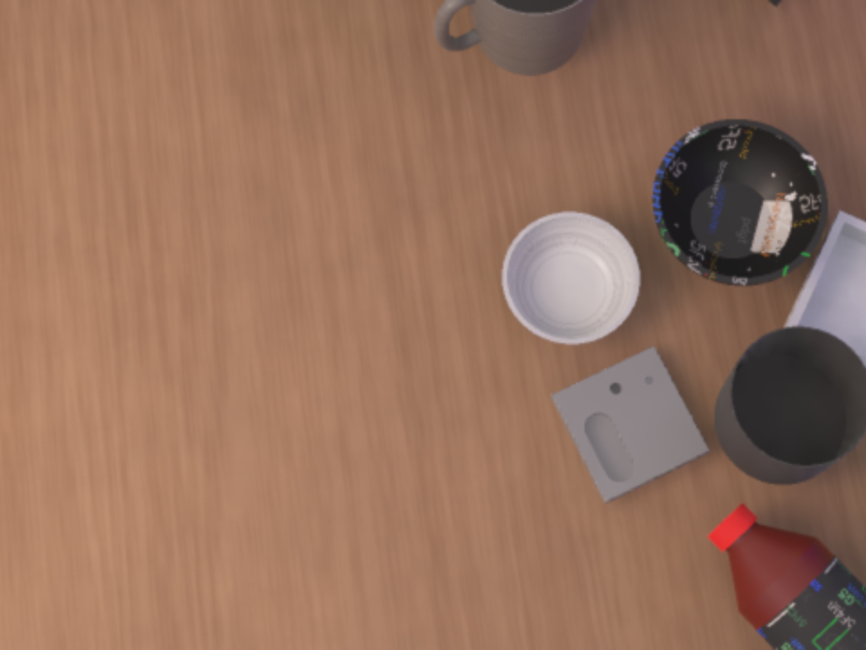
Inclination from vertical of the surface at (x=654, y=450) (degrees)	90
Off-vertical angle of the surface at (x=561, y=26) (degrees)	3
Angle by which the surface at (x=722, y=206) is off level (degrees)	0
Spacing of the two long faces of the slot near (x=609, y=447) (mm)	19
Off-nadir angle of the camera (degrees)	15
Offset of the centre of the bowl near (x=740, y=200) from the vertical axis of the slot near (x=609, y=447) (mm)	176
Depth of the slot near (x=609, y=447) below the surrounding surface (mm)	5
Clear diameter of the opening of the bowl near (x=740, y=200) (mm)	104
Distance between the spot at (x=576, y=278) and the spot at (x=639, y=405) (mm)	95
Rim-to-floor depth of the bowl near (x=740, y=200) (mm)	37
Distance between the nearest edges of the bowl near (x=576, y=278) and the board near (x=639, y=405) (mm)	21
